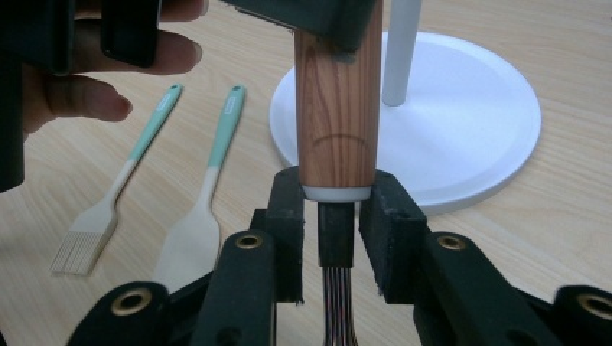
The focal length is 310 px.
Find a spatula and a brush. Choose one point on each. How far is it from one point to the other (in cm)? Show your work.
Spatula: pixel (205, 195), depth ≈ 23.4 cm
Brush: pixel (116, 195), depth ≈ 24.7 cm
Difference across the image ≈ 7.6 cm
Depth difference = 24.7 - 23.4 = 1.3 cm
Straight-line distance = √(difference across the image² + depth difference²) = √(7.6² + 1.3²) = 7.7 cm
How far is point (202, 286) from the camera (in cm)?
6.9
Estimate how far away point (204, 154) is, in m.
0.265
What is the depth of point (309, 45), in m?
0.078
